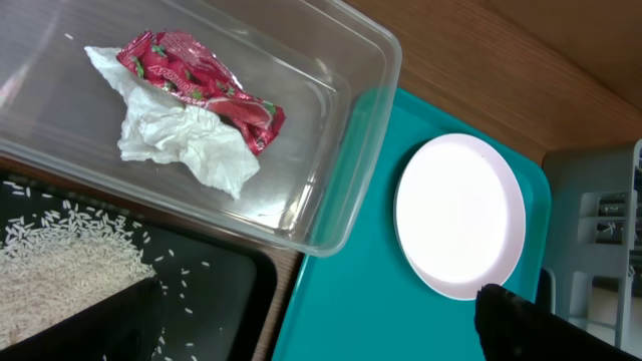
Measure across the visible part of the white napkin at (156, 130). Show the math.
Actual size ≈ 5.6 cm
Edge pixels: (137, 159), (177, 101)
Size in pixels = √((177 - 137)² + (159 - 101)²) = 70 px
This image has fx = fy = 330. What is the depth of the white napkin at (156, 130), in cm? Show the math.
Depth = focal length · actual size / size in pixels = 330 · 5.6 / 70 = 26.4 cm
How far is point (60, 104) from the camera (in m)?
0.263
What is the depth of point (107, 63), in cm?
26.1
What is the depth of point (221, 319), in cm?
28.7
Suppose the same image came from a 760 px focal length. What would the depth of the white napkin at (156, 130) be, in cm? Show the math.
Depth = focal length · actual size / size in pixels = 760 · 5.6 / 70 = 60.8 cm
